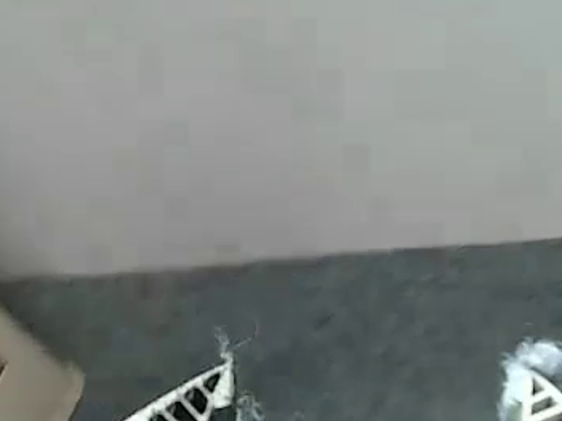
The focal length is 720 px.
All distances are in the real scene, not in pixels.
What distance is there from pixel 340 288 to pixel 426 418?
9.3 centimetres

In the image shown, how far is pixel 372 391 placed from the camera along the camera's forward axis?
347 millimetres

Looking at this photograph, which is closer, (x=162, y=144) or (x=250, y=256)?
(x=162, y=144)

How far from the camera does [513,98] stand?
0.32m

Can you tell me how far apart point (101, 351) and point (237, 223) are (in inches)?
4.53

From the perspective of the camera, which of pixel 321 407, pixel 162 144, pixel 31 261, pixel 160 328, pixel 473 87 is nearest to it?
pixel 473 87

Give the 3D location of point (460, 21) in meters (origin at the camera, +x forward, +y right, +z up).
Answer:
(0.294, 0.070, 0.074)

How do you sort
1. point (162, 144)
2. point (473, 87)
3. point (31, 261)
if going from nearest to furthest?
point (473, 87) < point (162, 144) < point (31, 261)

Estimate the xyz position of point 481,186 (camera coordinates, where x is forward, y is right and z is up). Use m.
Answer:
(0.359, 0.098, 0.011)

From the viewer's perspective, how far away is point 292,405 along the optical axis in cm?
35.7

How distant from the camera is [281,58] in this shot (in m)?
0.33

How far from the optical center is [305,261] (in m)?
0.42

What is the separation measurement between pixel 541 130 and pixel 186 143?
0.564 feet

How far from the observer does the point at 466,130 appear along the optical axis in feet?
1.10

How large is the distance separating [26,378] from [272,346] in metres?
0.14

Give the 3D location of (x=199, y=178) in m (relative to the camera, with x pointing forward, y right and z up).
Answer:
(0.397, -0.045, 0.017)

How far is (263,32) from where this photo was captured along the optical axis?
31.6cm

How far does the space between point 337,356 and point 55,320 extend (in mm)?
203

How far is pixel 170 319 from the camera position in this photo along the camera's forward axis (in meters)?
0.43

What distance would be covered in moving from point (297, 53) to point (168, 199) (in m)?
0.14

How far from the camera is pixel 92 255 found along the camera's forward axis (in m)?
0.48

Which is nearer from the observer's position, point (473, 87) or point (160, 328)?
point (473, 87)
